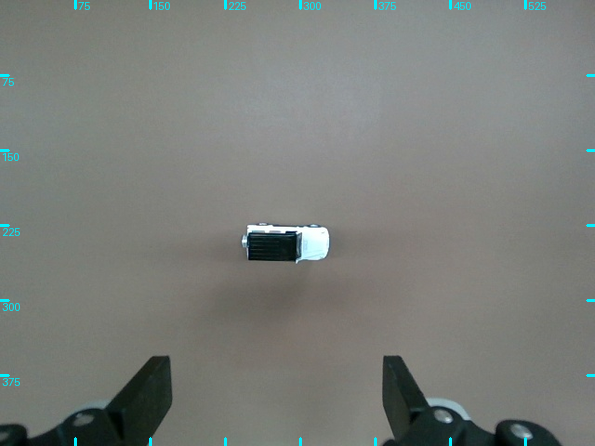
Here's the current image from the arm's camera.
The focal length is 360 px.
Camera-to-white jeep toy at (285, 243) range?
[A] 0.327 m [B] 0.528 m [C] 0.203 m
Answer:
B
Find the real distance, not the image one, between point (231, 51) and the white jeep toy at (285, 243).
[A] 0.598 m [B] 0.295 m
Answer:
B
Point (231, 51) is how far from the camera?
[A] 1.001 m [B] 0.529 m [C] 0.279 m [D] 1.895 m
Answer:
B
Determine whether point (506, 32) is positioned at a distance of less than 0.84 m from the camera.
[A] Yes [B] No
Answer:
A
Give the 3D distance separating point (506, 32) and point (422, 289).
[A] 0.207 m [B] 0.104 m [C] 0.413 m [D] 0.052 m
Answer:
C
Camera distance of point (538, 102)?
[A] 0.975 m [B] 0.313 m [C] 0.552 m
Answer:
C
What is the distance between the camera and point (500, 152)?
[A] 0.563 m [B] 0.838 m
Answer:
A
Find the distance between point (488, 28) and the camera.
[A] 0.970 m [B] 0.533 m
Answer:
B
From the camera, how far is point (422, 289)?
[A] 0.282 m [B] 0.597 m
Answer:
B
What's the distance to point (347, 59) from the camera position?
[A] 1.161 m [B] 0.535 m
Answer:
B
